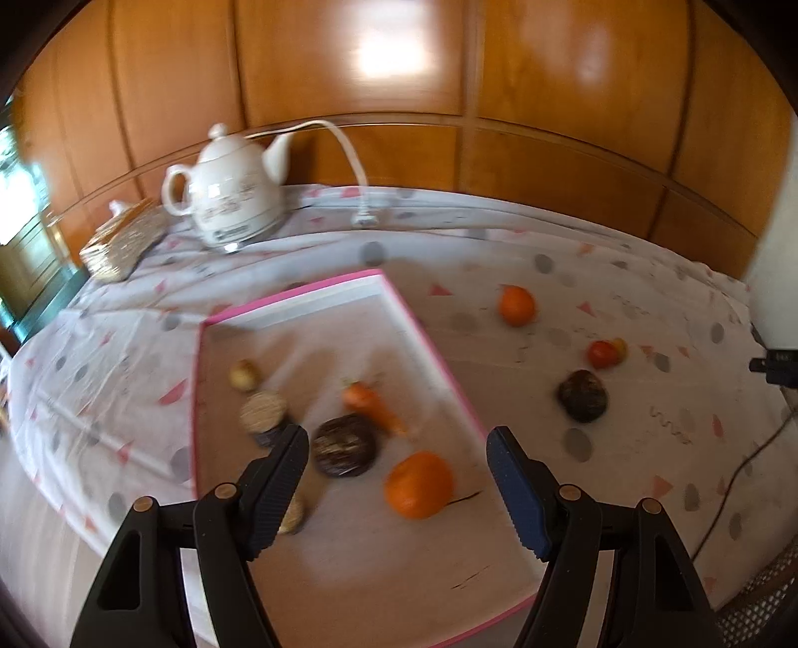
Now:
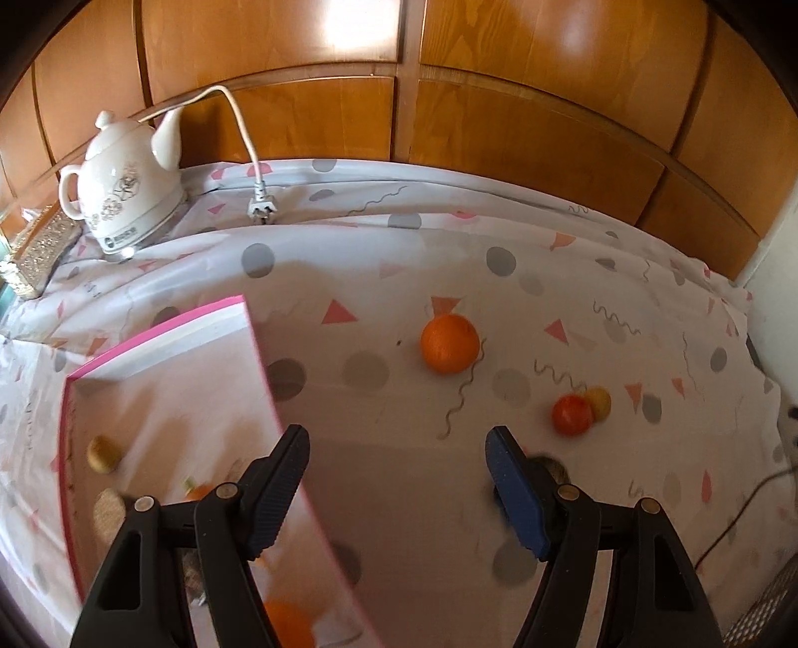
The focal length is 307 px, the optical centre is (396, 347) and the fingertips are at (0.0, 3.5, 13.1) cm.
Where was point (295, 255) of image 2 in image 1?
[401, 253]
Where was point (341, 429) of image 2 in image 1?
[454, 354]
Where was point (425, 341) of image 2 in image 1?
[503, 304]
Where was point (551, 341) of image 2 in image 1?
[582, 314]
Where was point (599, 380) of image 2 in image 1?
[619, 340]
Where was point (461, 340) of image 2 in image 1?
[527, 301]
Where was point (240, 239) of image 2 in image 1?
[357, 238]
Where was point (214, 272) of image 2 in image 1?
[337, 260]
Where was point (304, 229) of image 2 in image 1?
[406, 235]
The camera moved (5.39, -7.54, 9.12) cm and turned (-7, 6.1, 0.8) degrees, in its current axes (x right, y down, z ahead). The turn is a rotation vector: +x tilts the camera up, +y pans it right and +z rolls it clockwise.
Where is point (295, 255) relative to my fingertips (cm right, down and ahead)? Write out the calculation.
In image 1: (401, 253)
Lens distortion: too large to triangulate
Estimated depth ≈ 24.5 cm
Right of the camera ≈ -8.7 cm
Down from the camera ≈ -7.8 cm
Offset = (right, down, depth) - fingertips = (-8.7, -7.8, 24.5) - (0.0, 3.5, 13.1) = (-8.7, -11.3, 11.4) cm
Would closing now pinch that exact spot? no
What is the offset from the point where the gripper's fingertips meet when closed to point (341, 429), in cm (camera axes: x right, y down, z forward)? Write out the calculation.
In image 1: (454, 354)
Lens distortion: small
Without the rotation = (454, 354) rotated by (7, -6.1, -0.8) degrees = (421, 316)
Parallax in y = 316 - 429 = -113 px
Pixels from centre = 316 - 347 = -31 px
Depth = (focal length × move down - pixels from centre × move ahead) / parallax = (307 × (-7.54) - (-31) × 9.12) / (-113) = (-2314.78 - (-282.72)) / (-113) = -2032.06 / (-113) = 18.0 cm
Right of the camera ≈ -3.3 cm
Down from the camera ≈ 5.0 cm
Offset = (right, down, depth) - fingertips = (-3.3, 5.0, 18.0) - (0.0, 3.5, 13.1) = (-3.3, 1.5, 4.9) cm
Would closing now pinch that exact spot? no
